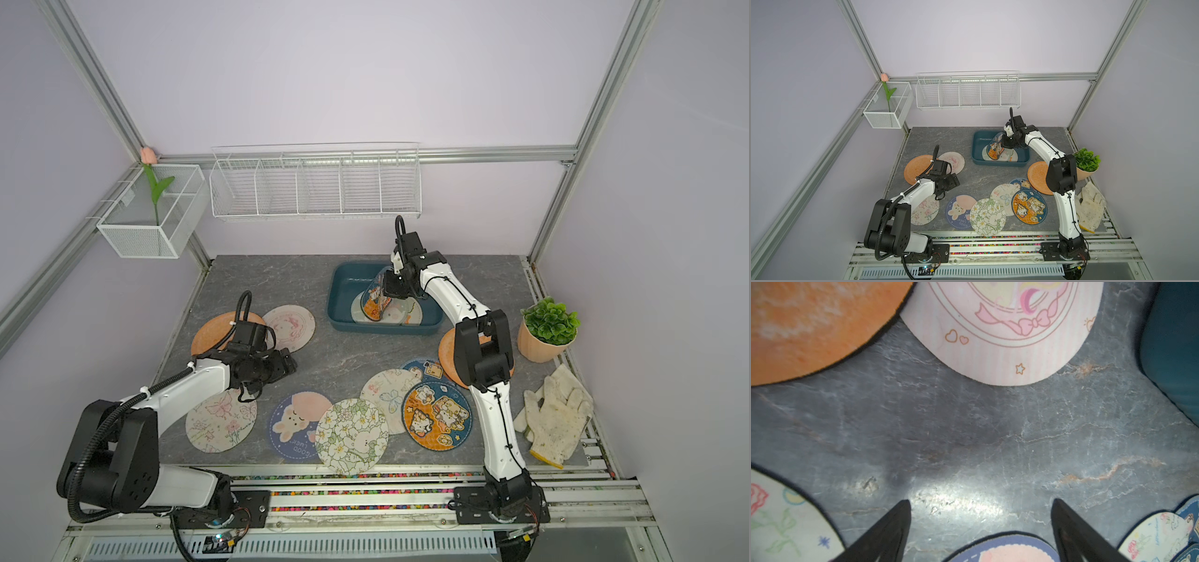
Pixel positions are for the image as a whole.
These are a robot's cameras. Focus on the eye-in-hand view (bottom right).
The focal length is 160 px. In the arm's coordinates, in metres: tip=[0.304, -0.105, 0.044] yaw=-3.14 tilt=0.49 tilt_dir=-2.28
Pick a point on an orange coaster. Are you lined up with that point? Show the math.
Orange coaster: pixel (812, 330)
Going straight down, the gripper lands at: (963, 484)
Gap right in the picture ≈ -0.083 m
Gap up in the picture ≈ 0.095 m
Picture right, in the arm's axes = (cos(yaw), sin(yaw)) = (cos(-3.14), sin(-3.14)) = (-1.000, -0.002)
Picture up, in the arm's axes = (-sin(yaw), cos(yaw)) = (0.002, -1.000)
Move = gap right * picture right + gap up * picture up = -0.083 * (-1.000, -0.002) + 0.095 * (0.002, -1.000) = (0.083, -0.095) m
New position = tip + move = (0.304, -0.105) + (0.083, -0.095) = (0.387, -0.200) m
Length of the move = sqrt(0.083^2 + (-0.095)^2) = 0.126 m
Lined up (within 0.02 m)? 0.126 >= 0.02, so no
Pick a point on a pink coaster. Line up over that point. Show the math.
Pink coaster: pixel (1005, 343)
Going straight down, the gripper lands at: (963, 484)
Gap right in the picture ≈ 0.031 m
Gap up in the picture ≈ 0.102 m
Picture right, in the arm's axes = (cos(yaw), sin(yaw)) = (cos(-3.14), sin(-3.14)) = (-1.000, -0.002)
Picture up, in the arm's axes = (-sin(yaw), cos(yaw)) = (0.002, -1.000)
Move = gap right * picture right + gap up * picture up = 0.031 * (-1.000, -0.002) + 0.102 * (0.002, -1.000) = (-0.031, -0.102) m
New position = tip + move = (0.304, -0.105) + (-0.031, -0.102) = (0.273, -0.207) m
Length of the move = sqrt((-0.031)^2 + (-0.102)^2) = 0.107 m
Lined up already (within 0.02 m)? 0.107 >= 0.02, so no
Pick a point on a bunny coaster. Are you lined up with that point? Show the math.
Bunny coaster: pixel (1005, 550)
Going straight down, the gripper lands at: (963, 484)
Gap right in the picture ≈ 0.038 m
Gap up in the picture ≈ -0.066 m
Picture right, in the arm's axes = (cos(yaw), sin(yaw)) = (cos(-3.14), sin(-3.14)) = (-1.000, -0.002)
Picture up, in the arm's axes = (-sin(yaw), cos(yaw)) = (0.002, -1.000)
Move = gap right * picture right + gap up * picture up = 0.038 * (-1.000, -0.002) + (-0.066) * (0.002, -1.000) = (-0.038, 0.066) m
New position = tip + move = (0.304, -0.105) + (-0.038, 0.066) = (0.266, -0.039) m
Length of the move = sqrt((-0.038)^2 + 0.066^2) = 0.076 m
Lined up (within 0.02 m)? 0.076 >= 0.02, so no
